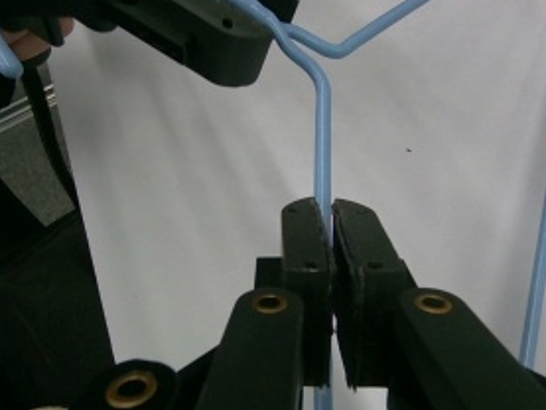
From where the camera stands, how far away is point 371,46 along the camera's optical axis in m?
0.23

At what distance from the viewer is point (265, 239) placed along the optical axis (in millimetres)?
187

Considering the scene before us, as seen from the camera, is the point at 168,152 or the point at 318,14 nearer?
the point at 168,152

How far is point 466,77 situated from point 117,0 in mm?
161

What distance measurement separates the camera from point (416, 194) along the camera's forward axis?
18.1 centimetres

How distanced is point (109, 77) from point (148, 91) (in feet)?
0.10

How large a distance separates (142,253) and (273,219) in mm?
62

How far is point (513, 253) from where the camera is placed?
161 millimetres

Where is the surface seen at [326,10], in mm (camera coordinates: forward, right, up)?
(247, 31, 112)

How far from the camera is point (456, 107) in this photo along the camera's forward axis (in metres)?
0.20

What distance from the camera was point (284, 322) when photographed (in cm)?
6.4

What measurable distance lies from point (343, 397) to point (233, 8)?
0.423ft

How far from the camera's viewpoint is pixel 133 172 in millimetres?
221

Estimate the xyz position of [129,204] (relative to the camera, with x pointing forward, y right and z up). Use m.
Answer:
(0.212, -0.070, 0.000)

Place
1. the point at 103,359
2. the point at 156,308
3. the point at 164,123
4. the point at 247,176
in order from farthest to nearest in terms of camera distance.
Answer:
the point at 103,359
the point at 164,123
the point at 247,176
the point at 156,308

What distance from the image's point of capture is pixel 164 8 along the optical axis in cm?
11.3

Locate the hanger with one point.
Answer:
[324, 129]
